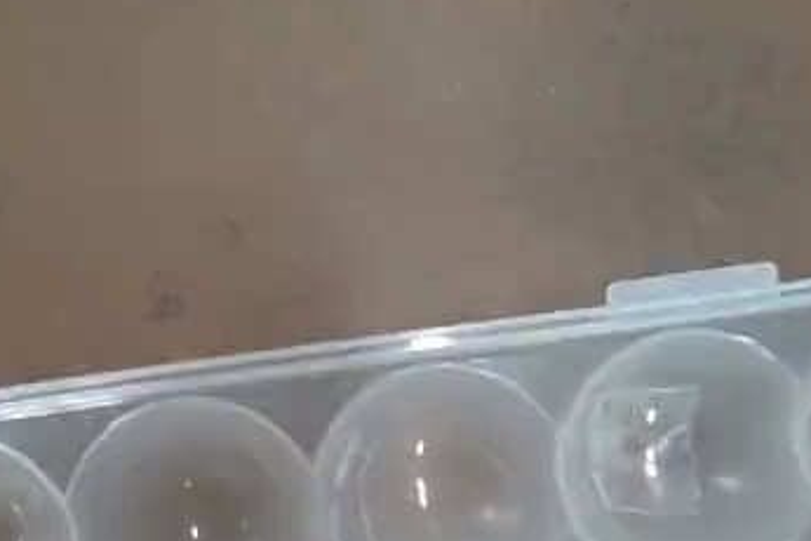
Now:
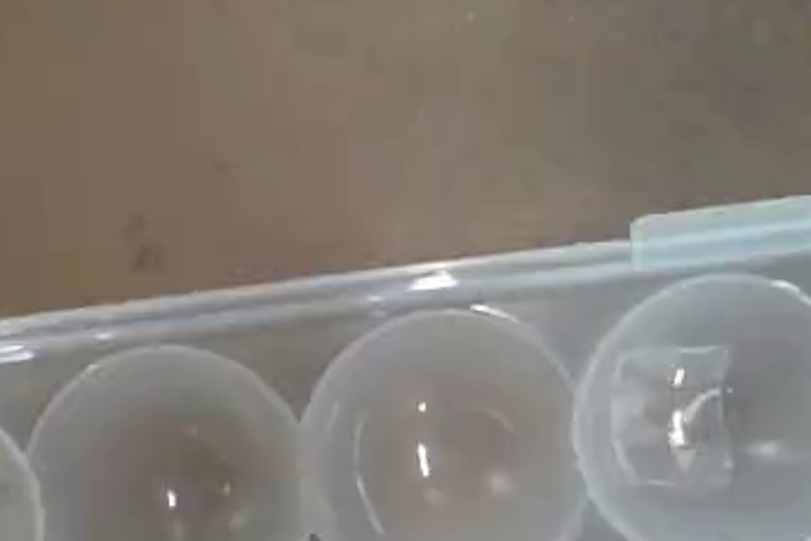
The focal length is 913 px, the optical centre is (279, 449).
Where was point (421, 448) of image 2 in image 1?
[420, 484]
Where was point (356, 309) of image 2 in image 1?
[360, 365]
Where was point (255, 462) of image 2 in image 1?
[270, 499]
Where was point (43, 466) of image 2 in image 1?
[80, 507]
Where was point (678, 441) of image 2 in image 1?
[651, 472]
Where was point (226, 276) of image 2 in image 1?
[240, 325]
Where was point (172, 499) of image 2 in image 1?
[195, 533]
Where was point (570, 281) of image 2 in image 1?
[551, 339]
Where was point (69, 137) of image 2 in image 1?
[95, 200]
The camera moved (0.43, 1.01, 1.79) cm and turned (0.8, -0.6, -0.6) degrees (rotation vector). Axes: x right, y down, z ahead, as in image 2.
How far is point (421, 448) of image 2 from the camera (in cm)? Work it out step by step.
In image 1: (420, 484)
Lens distortion: small
Corrected for the turn = (420, 484) rotated by (-0.8, 0.6, 0.6) degrees = (429, 498)
Disparity in y = 498 - 448 = 50 px
Pixels from centre = 498 - 449 = 49 px
Depth = (focal length * move down - pixels from centre * move ahead) / disparity = (913 * 1.01 - 49 * 1.79) / 50 = (922.13 - 87.71) / 50 = 834.42 / 50 = 16.7 cm
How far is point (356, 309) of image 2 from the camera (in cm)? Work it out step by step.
In image 1: (360, 365)
Lens distortion: small
Corrected for the turn = (360, 365) rotated by (-0.8, 0.6, 0.6) degrees = (370, 379)
Disparity in y = 379 - 309 = 70 px
Pixels from centre = 379 - 449 = -70 px
Depth = (focal length * move down - pixels from centre * move ahead) / disparity = (913 * 1.01 - (-70) * 1.79) / 70 = (922.13 - (-125.3)) / 70 = 1047.43 / 70 = 15.0 cm
